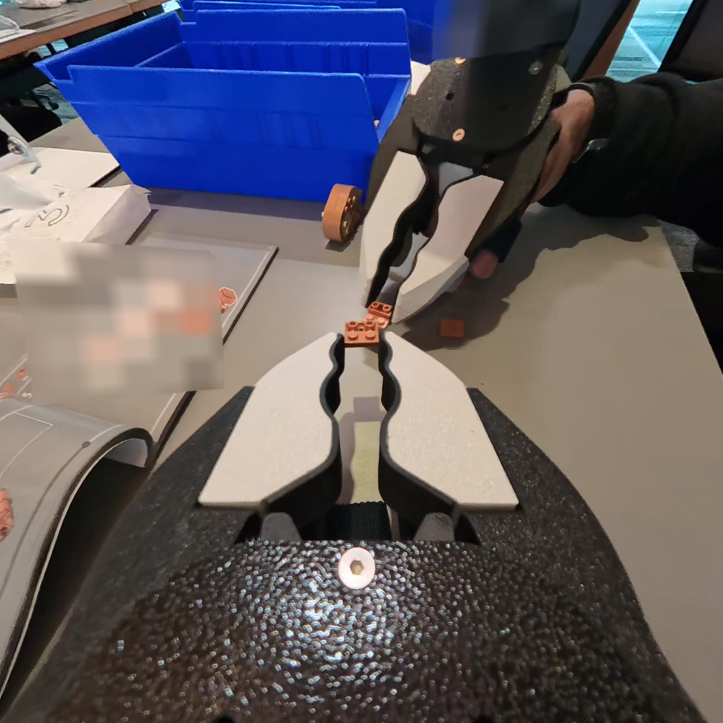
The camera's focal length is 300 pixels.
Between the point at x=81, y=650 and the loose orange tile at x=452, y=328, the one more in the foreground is the point at x=81, y=650.
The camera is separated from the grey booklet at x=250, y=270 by 10.0 inches.
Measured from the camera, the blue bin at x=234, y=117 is 10.0 inches away.
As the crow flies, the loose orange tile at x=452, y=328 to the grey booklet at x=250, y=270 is 6.7 inches.
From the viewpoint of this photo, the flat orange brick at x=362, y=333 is 5.5 inches away.
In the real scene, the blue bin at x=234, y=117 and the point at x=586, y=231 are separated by 12.6 inches, point to point.
